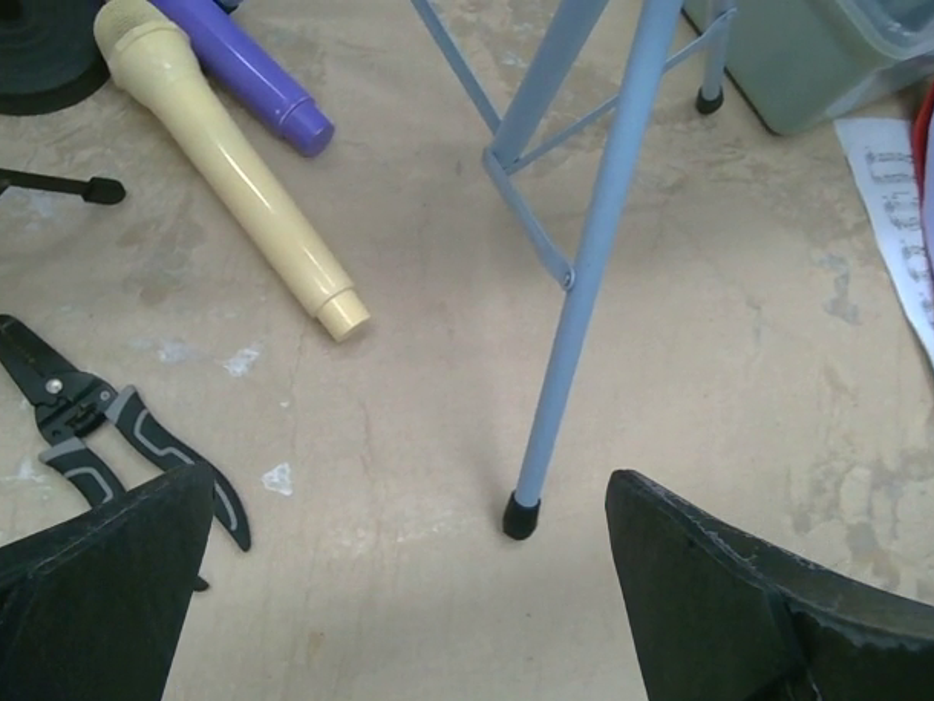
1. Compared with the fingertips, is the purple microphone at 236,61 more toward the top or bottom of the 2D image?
Top.
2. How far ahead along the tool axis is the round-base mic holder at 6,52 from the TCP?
30.4 centimetres.
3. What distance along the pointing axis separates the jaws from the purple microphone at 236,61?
32.2 centimetres.
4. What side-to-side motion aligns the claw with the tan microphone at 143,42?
16.0 centimetres to the left.
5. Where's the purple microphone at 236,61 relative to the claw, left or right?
Left.
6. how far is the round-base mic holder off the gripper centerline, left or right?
24.2 centimetres to the left.
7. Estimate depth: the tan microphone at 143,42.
36.7 centimetres.
